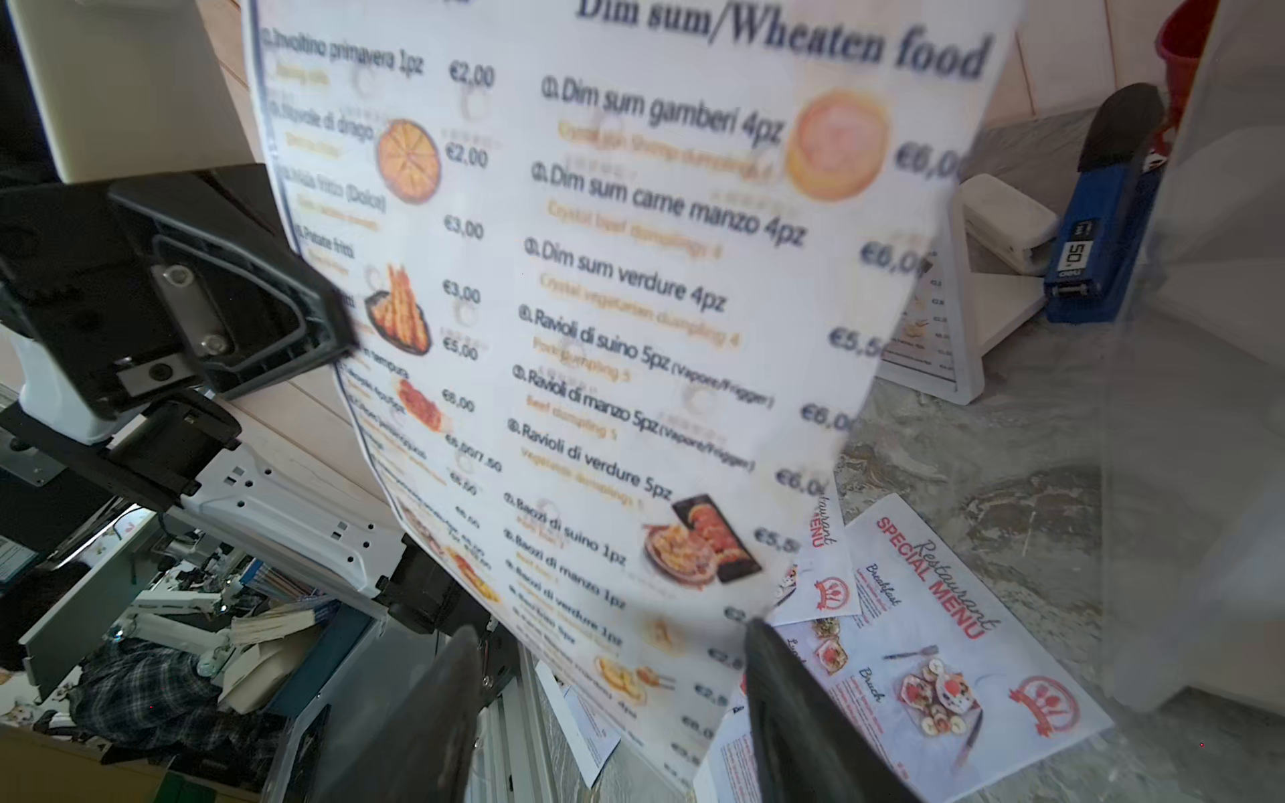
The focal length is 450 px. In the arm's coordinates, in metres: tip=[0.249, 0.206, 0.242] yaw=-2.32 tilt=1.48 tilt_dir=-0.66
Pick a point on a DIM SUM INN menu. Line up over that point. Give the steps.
DIM SUM INN menu: pixel (613, 205)
Going straight down, the gripper lands at: (694, 701)
Offset right in the image ≈ 0.051 m (measured in the arm's xy plane; from this camera angle, the point appears left of the landing spot)
Offset up in the image ≈ 0.026 m
Image right, in the arm's axes = (cos(yaw), sin(yaw)) = (cos(-2.32), sin(-2.32)) = (-0.681, -0.732)
Image up, in the arm's axes = (-sin(yaw), cos(yaw)) = (0.732, -0.681)
Move = offset right × image right + offset up × image up = 0.051 × (-0.681, -0.732) + 0.026 × (0.732, -0.681) = (-0.016, -0.055) m
New position = tip + move = (0.249, 0.206) + (-0.016, -0.055) = (0.233, 0.151) m
Distance to move = √((-0.016)² + (-0.055)²) = 0.057 m
Lined up before moving (within 0.02 m)? 0.057 ≥ 0.02, so no
